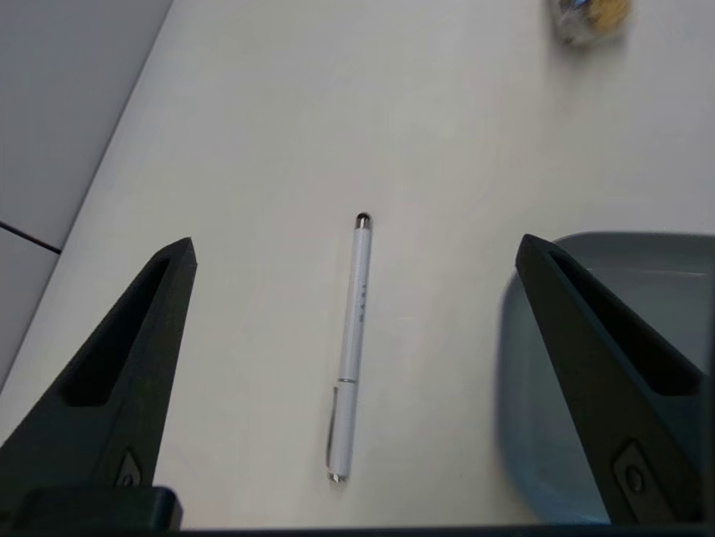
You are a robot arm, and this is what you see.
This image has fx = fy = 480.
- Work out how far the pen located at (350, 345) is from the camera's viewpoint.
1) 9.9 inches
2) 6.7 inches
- 1
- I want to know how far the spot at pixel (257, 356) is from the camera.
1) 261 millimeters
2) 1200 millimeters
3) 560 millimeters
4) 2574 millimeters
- 1
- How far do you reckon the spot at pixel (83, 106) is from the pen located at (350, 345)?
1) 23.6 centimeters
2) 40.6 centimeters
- 1
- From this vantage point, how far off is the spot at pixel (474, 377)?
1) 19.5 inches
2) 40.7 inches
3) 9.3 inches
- 3
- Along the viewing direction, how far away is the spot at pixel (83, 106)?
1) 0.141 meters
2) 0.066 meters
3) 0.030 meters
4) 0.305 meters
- 4
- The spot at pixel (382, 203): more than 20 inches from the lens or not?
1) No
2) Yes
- 1
